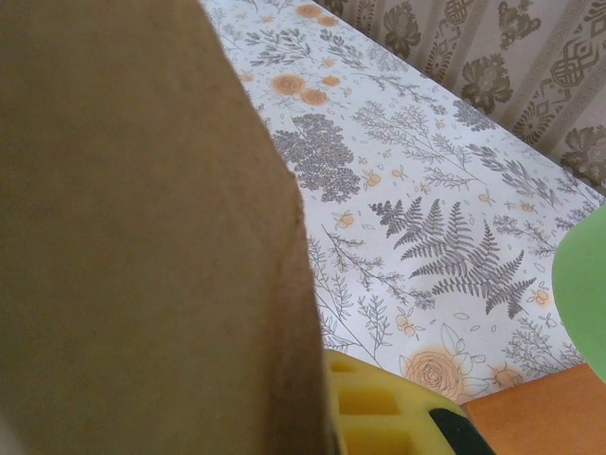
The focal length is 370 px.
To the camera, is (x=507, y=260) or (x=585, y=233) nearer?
(x=585, y=233)

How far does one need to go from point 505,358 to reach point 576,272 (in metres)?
0.195

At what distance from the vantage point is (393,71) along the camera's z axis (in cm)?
48.0

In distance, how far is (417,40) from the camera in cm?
48.2

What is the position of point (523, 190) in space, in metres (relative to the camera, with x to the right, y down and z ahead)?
(0.222, -0.038, 0.375)

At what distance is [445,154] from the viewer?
1.314 ft

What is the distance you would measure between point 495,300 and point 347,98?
0.282 m

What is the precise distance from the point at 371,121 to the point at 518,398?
12.03 inches

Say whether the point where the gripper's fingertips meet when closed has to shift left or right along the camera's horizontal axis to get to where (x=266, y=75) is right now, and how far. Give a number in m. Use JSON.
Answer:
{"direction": "left", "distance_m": 0.052}

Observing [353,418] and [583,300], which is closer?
[353,418]

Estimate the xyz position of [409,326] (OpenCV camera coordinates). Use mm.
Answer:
(84, 80, 298)

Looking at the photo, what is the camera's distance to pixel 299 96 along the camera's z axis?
0.451 meters

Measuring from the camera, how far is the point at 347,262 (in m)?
0.329

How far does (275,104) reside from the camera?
44.2 centimetres

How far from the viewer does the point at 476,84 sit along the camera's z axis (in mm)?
444

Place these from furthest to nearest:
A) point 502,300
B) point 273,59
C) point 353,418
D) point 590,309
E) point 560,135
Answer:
point 273,59, point 560,135, point 502,300, point 590,309, point 353,418

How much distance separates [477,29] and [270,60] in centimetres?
25.3

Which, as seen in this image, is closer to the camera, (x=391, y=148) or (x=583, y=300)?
(x=583, y=300)

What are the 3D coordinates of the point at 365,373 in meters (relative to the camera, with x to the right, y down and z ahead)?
(0.012, 0.030, 0.076)

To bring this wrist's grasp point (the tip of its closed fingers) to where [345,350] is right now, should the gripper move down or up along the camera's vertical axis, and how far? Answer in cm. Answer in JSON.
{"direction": "down", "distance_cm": 6.0}

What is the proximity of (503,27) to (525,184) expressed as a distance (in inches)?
6.60

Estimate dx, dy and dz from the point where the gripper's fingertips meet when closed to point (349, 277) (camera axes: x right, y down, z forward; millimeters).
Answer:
(37, 8, 228)

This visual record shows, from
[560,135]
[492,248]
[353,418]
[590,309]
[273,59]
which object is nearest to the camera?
[353,418]

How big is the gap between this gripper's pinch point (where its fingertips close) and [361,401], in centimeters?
2.3

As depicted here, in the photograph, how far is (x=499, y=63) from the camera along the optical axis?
0.408 metres

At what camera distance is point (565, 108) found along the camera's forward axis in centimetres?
37.6

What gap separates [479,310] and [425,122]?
0.226 m
